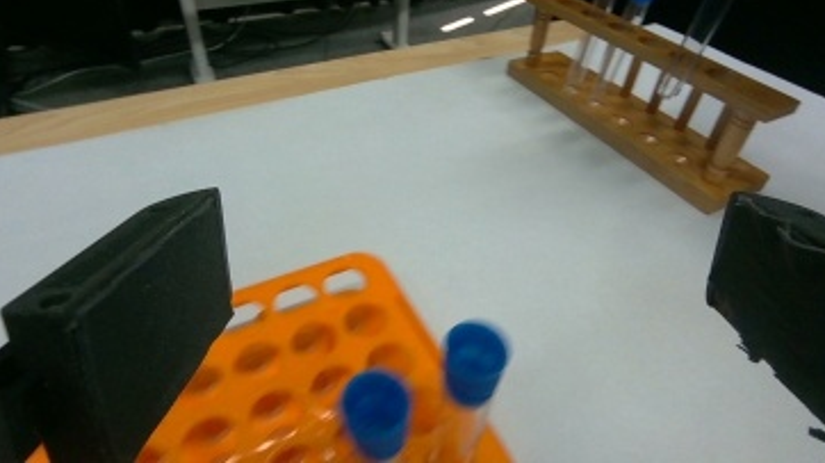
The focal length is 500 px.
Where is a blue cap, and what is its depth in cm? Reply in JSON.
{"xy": [477, 352], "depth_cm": 12.2}
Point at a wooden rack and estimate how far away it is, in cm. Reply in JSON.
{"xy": [691, 160], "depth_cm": 38.0}
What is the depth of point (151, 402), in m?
0.067
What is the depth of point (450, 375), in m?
0.120
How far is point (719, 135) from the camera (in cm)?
38.3
